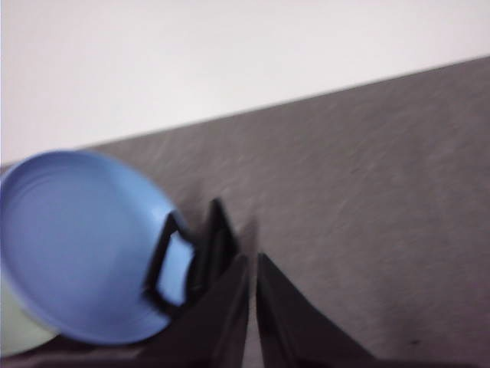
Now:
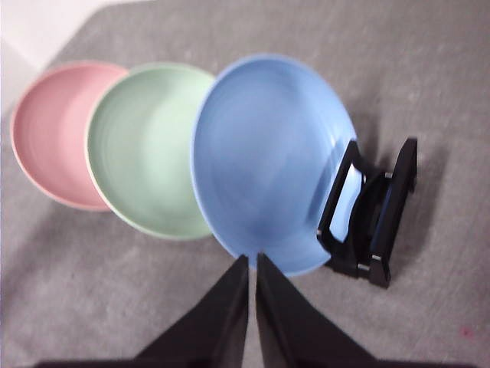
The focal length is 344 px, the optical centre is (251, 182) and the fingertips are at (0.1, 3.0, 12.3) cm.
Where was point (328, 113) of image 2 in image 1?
[150, 200]
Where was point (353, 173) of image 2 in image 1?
[180, 247]
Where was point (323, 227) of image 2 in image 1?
[148, 284]
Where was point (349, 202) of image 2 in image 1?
[181, 274]
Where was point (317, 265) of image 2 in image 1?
[156, 332]
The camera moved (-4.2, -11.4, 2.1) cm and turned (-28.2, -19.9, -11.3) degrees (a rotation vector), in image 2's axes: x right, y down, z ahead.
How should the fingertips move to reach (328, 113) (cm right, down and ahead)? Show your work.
Match in image 1: (150, 200)
Lens distortion: small
Corrected for the turn = (150, 200) rotated by (28.2, 19.9, 11.3) degrees = (286, 12)
Shift in y = 12 - 113 = -101 px
Pixels from centre = 12 - 182 = -170 px
Depth = (focal length * move down - pixels from centre * move ahead) / shift = (344 * (-11.4) - (-170) * 2.1) / (-101) = (-3921.6 - (-357)) / (-101) = -3564.6 / (-101) = 35.3 cm
Right of the camera = (x - centre x) * depth / focal length = (328 - 251) * 35.3 / 344 = 7.9 cm
Down from the camera = (y - centre y) * depth / focal length = (113 - 182) * 35.3 / 344 = -7.1 cm
Offset = (right, down, depth) - fingertips = (7.9, -7.1, 35.3) - (0.1, 3.0, 12.3) = (7.8, -10.1, 23.0) cm
Between the fingers? no
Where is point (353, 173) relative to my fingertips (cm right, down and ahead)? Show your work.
Match in image 1: (180, 247)
Lens distortion: small
Corrected for the turn = (180, 247) rotated by (28.2, 19.9, 11.3) degrees = (308, 70)
Shift in y = 70 - 173 = -103 px
Pixels from centre = 70 - 182 = -112 px
Depth = (focal length * move down - pixels from centre * move ahead) / shift = (344 * (-11.4) - (-112) * 2.1) / (-103) = (-3921.6 - (-235.2)) / (-103) = -3686.4 / (-103) = 35.8 cm
Right of the camera = (x - centre x) * depth / focal length = (353 - 251) * 35.8 / 344 = 10.6 cm
Down from the camera = (y - centre y) * depth / focal length = (173 - 182) * 35.8 / 344 = -0.9 cm
Offset = (right, down, depth) - fingertips = (10.6, -0.9, 35.8) - (0.1, 3.0, 12.3) = (10.5, -3.9, 23.5) cm
Between the fingers? no
